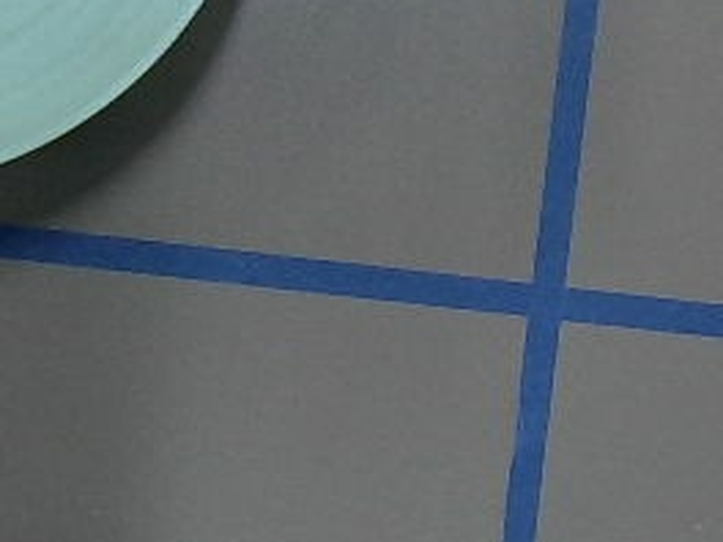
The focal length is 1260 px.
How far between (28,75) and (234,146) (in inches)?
2.48

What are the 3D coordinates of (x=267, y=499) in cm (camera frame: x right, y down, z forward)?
(-2.9, 6.9, 37.8)

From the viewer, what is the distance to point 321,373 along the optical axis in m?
0.38

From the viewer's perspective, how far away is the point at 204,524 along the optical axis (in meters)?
0.38

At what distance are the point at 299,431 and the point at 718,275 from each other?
0.14m

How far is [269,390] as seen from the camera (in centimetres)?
38.0

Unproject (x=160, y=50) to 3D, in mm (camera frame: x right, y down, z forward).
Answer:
(-56, -61, 354)

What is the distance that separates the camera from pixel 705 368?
393 mm

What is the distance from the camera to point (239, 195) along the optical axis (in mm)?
383

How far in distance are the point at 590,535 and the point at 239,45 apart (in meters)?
0.18

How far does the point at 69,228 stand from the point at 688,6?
20.0 cm

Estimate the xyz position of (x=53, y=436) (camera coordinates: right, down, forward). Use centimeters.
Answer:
(-9.2, 5.0, 37.3)

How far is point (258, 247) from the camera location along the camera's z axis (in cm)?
38.3

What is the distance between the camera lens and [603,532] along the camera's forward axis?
15.24 inches

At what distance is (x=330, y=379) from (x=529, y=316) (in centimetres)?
6.4

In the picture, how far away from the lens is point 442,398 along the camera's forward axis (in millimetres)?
385

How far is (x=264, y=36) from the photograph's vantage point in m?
0.39

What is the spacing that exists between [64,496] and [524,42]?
0.20 meters
